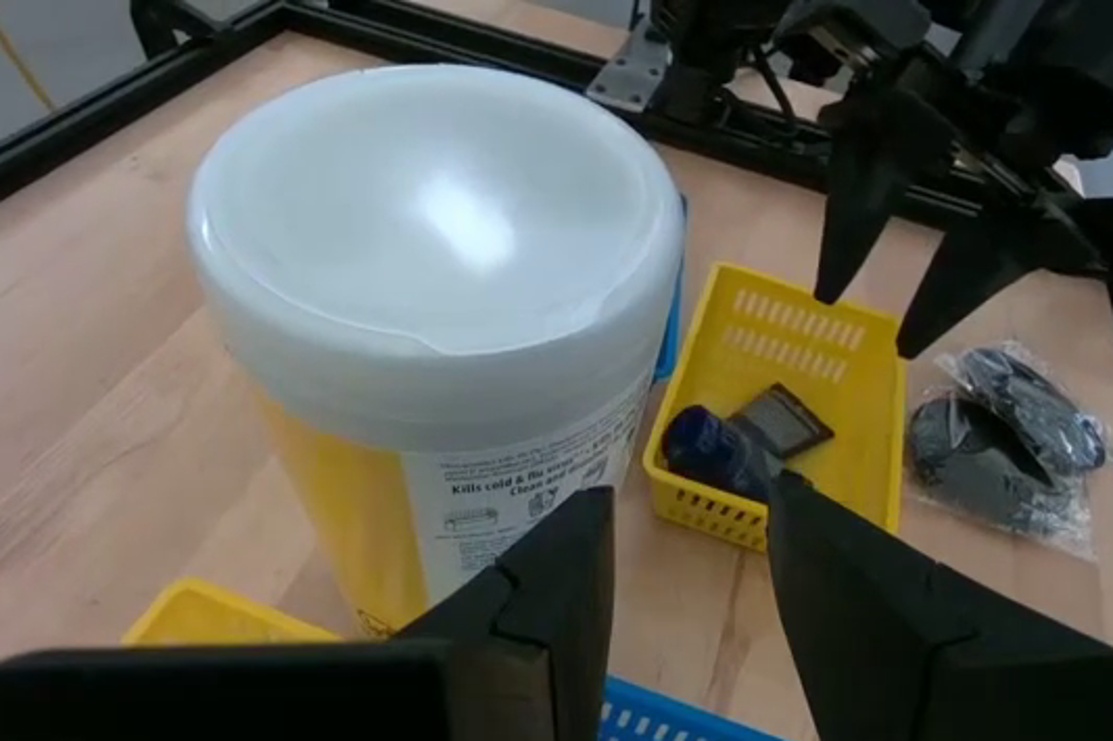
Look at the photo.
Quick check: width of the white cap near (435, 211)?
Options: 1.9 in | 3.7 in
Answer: 3.7 in
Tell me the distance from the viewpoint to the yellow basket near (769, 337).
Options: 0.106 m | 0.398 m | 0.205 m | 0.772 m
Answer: 0.398 m
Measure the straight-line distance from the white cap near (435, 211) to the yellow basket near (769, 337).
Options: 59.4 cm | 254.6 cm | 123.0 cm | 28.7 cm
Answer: 28.7 cm
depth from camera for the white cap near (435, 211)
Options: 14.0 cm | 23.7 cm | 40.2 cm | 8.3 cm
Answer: 14.0 cm
